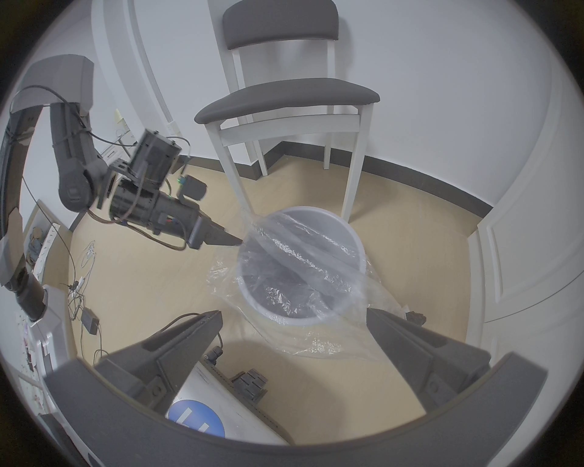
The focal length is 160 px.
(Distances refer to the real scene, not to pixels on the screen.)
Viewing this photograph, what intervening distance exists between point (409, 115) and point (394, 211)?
1.335 ft

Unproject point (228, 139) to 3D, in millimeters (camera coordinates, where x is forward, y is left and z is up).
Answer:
(306, 142, 214)

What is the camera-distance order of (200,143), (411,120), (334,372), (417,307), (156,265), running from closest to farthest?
(334,372)
(417,307)
(411,120)
(156,265)
(200,143)

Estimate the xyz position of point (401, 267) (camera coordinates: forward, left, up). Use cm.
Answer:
(46.6, -37.0, -11.2)

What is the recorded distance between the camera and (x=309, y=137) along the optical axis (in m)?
0.77

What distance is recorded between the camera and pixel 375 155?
0.66 metres

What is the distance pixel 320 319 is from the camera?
0.696 feet

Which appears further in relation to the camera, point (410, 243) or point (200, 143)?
point (200, 143)

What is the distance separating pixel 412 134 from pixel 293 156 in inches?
25.40

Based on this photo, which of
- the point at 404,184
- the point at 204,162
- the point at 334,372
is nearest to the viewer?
the point at 334,372

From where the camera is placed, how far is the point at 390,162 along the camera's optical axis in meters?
0.65

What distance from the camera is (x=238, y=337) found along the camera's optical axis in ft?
1.33

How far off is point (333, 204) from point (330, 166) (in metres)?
0.28

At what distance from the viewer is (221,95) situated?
47.7 cm

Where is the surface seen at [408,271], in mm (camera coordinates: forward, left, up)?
(453, -392, -126)

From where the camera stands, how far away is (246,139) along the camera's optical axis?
1.019 ft

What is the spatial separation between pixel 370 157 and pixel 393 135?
15.2 centimetres

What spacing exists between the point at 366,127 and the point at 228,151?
33.1 cm

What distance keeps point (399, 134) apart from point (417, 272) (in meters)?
0.57

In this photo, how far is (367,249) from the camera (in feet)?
1.71

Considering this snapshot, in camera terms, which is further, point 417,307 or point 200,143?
point 200,143

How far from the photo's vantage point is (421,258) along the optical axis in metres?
0.47

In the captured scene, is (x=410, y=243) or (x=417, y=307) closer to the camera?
(x=417, y=307)
